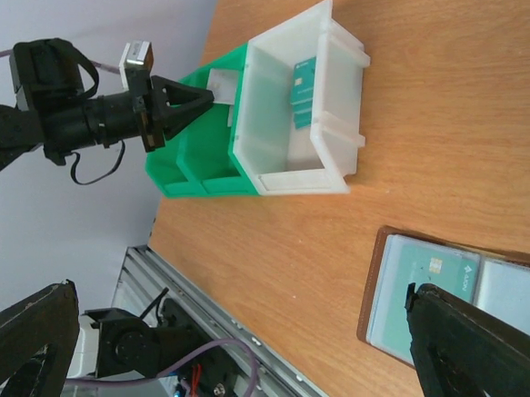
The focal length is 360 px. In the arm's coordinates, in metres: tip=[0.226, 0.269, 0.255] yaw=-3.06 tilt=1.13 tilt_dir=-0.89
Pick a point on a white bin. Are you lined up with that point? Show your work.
White bin: pixel (285, 160)
Going straight down, the gripper lands at: (513, 316)
Error right in the picture: about -0.196 m
Error up in the picture: about 0.182 m
Picture right, in the arm's axes = (cos(yaw), sin(yaw)) = (cos(-3.06), sin(-3.06)) = (-0.997, -0.082)
Picture up, in the arm's axes = (-sin(yaw), cos(yaw)) = (0.082, -0.997)
Move = error right * picture right + error up * picture up = -0.196 * (-0.997, -0.082) + 0.182 * (0.082, -0.997) = (0.210, -0.165) m
New position = tip + move = (0.226, 0.269) + (0.210, -0.165) = (0.436, 0.104) m
Distance to move = sqrt(0.210^2 + (-0.165)^2) = 0.267 m
Lined up (within 0.02 m)? 0.267 >= 0.02, so no
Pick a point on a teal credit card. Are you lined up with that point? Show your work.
Teal credit card: pixel (416, 261)
Going straight down, the gripper lands at: (513, 316)
Error right in the picture: about -0.057 m
Error up in the picture: about 0.042 m
Picture right, in the arm's axes = (cos(yaw), sin(yaw)) = (cos(-3.06), sin(-3.06)) = (-0.997, -0.082)
Picture up, in the arm's axes = (-sin(yaw), cos(yaw)) = (0.082, -0.997)
Move = error right * picture right + error up * picture up = -0.057 * (-0.997, -0.082) + 0.042 * (0.082, -0.997) = (0.060, -0.037) m
New position = tip + move = (0.226, 0.269) + (0.060, -0.037) = (0.286, 0.232) m
Distance to move = sqrt(0.060^2 + (-0.037)^2) = 0.070 m
Lined up (within 0.02 m)? 0.070 >= 0.02, so no
